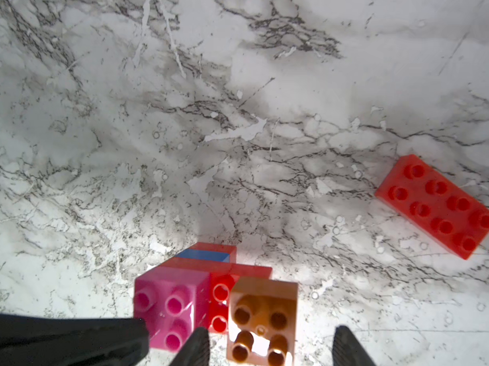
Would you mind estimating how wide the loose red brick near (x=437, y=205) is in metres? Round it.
Close to 0.03 m.

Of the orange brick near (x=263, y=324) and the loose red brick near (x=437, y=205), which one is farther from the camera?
The loose red brick is the more distant one.

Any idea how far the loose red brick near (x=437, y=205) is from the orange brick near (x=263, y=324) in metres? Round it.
0.13 m

